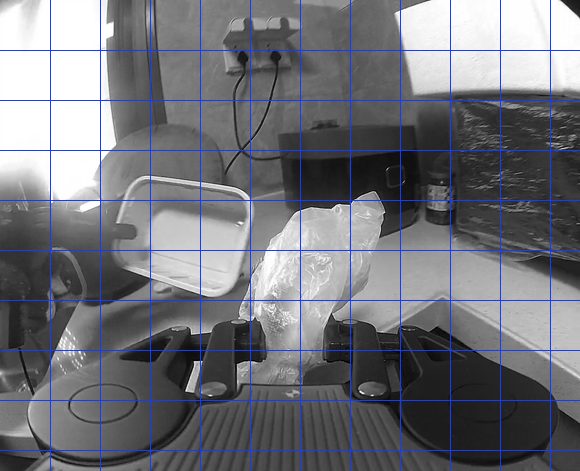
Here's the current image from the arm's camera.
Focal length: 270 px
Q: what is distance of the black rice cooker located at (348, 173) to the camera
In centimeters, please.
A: 46.6
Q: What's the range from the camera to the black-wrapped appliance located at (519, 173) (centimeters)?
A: 27.4
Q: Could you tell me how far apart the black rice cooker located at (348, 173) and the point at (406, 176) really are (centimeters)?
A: 12.2
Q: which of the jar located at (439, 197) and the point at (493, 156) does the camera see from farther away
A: jar located at (439, 197)
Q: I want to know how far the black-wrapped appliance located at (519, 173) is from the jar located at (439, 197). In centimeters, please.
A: 23.0
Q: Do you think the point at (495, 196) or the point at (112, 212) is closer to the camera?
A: point at (495, 196)
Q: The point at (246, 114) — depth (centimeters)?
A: 69.3
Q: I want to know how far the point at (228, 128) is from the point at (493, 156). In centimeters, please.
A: 64.5
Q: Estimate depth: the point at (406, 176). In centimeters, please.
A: 48.2
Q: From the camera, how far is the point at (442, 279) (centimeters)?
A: 34.7
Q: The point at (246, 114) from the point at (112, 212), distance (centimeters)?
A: 47.3
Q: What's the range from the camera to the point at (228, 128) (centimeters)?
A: 68.5
